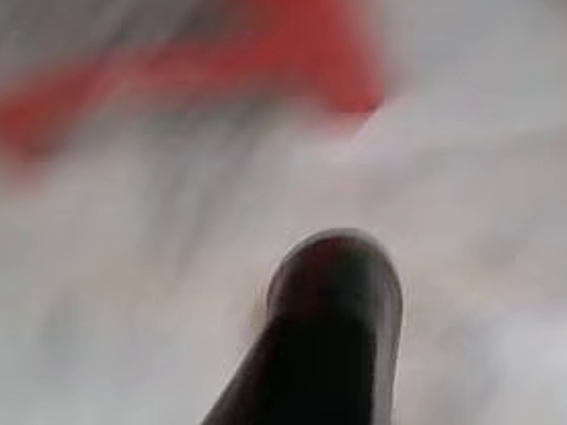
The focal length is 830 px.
the spot at pixel (514, 263) distance from lens (metres)	0.65
distance camera to the spot at pixel (487, 395) (metres)	0.62
measured depth of the spot at pixel (263, 222) (metres)	0.69
